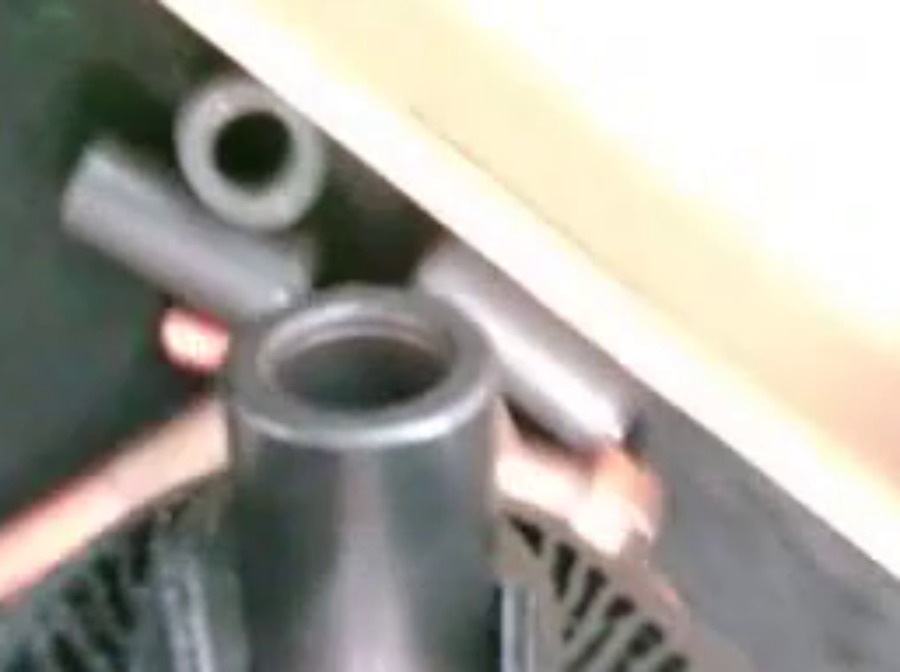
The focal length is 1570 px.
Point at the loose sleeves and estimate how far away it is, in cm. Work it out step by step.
Position in the image: (183, 218)
Edge pixels: (159, 289), (203, 209)
Size in the image = sqrt((203 - 159)^2 + (289 - 209)^2) = 91 px
Physical size: about 1.4 cm
Depth = focal length * physical size / size in the image = 1570 * 1.4 / 91 = 24.2 cm
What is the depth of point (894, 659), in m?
0.26
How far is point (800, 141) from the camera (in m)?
0.24
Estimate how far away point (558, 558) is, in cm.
13.1
